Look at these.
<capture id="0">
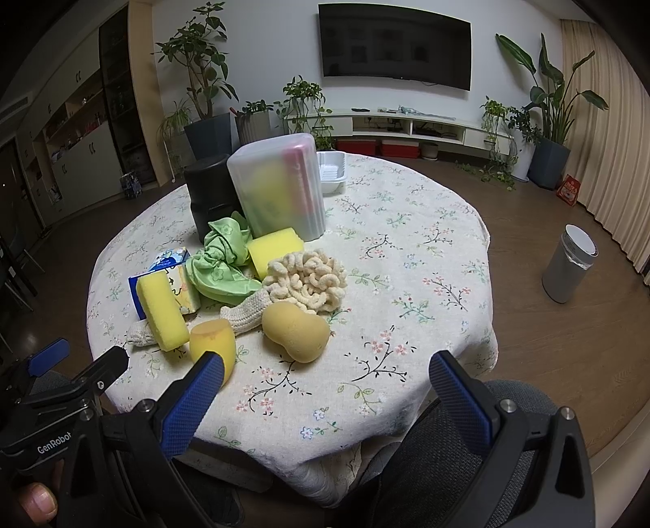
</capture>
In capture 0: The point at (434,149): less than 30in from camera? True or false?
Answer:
False
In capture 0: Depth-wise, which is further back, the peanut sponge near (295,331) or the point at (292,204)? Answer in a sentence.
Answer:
The point at (292,204) is deeper.
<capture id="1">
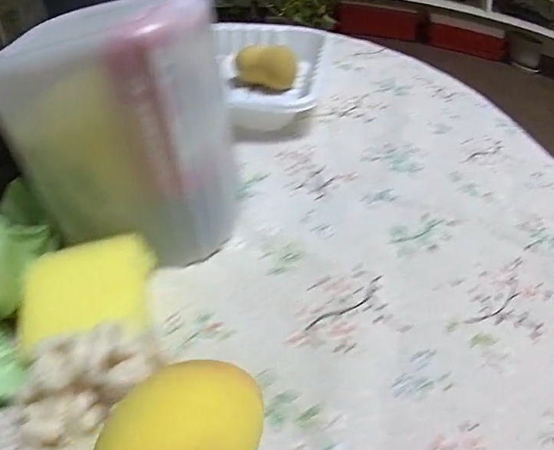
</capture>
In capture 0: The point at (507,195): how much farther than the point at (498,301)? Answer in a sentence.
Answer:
The point at (507,195) sits 25.9in further back.
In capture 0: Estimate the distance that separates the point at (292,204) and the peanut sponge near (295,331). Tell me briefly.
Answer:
Around 6.5in, point to point.
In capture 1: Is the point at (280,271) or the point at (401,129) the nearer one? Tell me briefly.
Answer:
the point at (280,271)
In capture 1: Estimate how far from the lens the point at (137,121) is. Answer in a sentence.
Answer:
It's about 7.6in away.
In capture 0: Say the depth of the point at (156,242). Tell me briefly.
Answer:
Depth: 13.9in.
